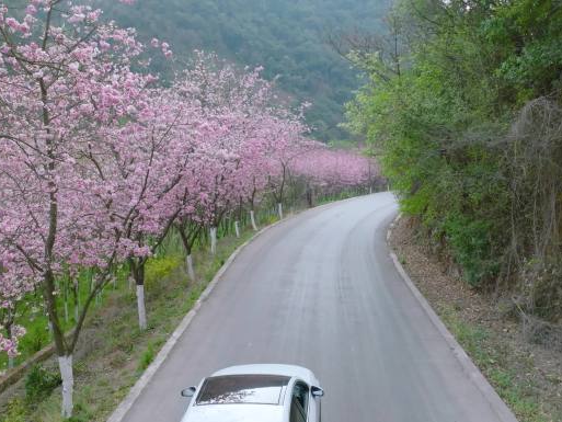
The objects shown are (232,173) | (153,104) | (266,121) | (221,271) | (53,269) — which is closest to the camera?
(53,269)

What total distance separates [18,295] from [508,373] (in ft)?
40.0

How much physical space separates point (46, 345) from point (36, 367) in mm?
5605

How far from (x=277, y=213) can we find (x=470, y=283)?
24.8 metres

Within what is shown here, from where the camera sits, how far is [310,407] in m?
7.25

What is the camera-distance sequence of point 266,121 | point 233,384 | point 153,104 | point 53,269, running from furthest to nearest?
point 266,121 > point 153,104 > point 53,269 > point 233,384

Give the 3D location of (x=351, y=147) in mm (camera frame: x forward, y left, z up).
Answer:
(69807, -8353, 7577)

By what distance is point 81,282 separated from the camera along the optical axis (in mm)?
29278

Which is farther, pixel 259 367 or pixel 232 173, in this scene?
pixel 232 173

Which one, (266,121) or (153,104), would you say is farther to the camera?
(266,121)

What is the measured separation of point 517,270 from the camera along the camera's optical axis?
49.6 feet

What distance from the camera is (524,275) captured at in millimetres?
13937

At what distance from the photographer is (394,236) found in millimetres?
28569

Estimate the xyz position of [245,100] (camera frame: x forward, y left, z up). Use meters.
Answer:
(32.83, 1.97, 6.21)

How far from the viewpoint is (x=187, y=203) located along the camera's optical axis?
60.9 feet

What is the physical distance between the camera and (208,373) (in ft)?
36.7

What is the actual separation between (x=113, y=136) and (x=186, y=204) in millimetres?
7777

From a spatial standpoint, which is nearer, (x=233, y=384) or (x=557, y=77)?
(x=233, y=384)

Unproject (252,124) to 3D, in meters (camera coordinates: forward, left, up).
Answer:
(29.24, 1.43, 4.33)

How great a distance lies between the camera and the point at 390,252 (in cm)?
2439

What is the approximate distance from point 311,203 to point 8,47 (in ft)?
134

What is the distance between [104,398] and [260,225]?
79.3 feet

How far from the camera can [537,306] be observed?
13422 mm
